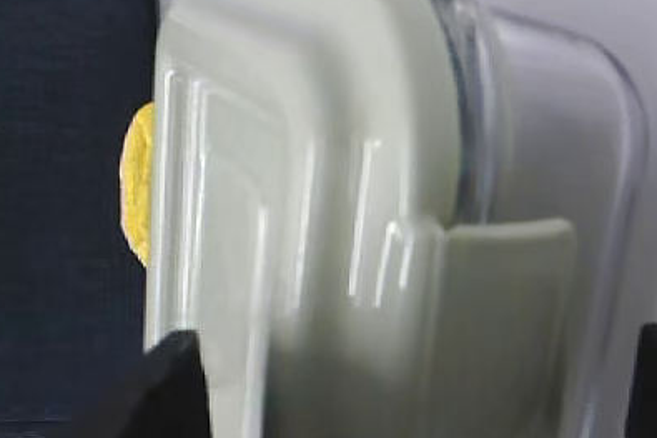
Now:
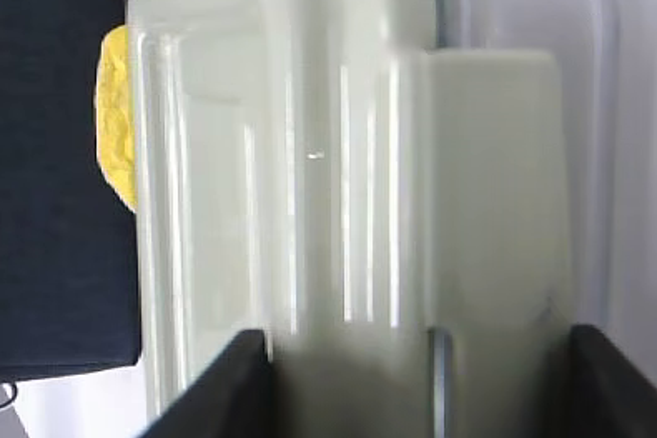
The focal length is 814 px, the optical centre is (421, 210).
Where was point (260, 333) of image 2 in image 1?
moved
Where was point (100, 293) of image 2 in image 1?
[125, 351]
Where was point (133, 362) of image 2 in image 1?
hidden
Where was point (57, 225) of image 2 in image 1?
[87, 286]
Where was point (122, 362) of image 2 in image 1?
hidden
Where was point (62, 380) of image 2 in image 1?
hidden
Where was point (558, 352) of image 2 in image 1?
on the gripper
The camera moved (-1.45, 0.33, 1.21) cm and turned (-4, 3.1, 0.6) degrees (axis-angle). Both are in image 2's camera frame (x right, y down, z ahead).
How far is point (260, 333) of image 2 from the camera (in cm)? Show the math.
Match in image 1: it moved, so can't triangulate
Estimated depth ≈ 11.2 cm
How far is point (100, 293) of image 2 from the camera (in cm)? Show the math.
Match in image 1: (125, 351)
Lens distortion: small
With the camera's turn undone = (125, 351) rotated by (4, -3.1, -0.6) degrees = (79, 299)
Parallax in x = 79 − 100 = -21 px
Pixels from centre = 79 − 421 = -342 px
Depth = (focal length × move right − pixels from centre × move ahead) / parallax = (814 × (-1.45) − (-342) × 1.21) / (-21) = (-1180.3 − (-413.82)) / (-21) = -766.48 / (-21) = 36.5 cm
